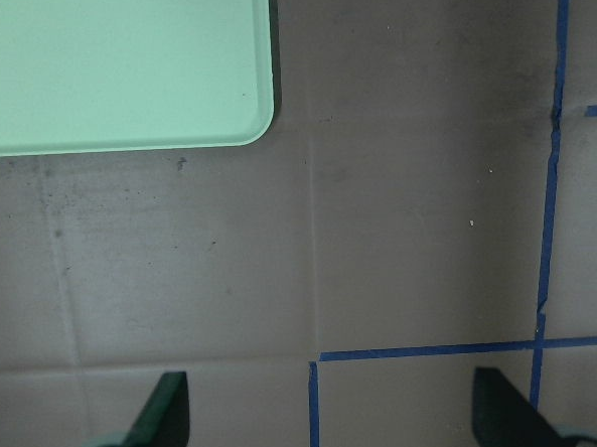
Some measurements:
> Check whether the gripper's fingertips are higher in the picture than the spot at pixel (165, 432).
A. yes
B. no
A. yes
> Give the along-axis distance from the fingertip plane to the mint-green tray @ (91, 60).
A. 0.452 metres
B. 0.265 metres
B. 0.265 metres
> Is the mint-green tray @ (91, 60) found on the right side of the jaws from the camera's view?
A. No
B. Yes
A. No
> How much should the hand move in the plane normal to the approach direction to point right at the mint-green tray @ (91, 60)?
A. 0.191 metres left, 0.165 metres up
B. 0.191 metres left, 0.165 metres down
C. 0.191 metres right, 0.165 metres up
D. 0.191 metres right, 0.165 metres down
A. 0.191 metres left, 0.165 metres up
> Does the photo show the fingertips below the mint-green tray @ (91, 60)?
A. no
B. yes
B. yes
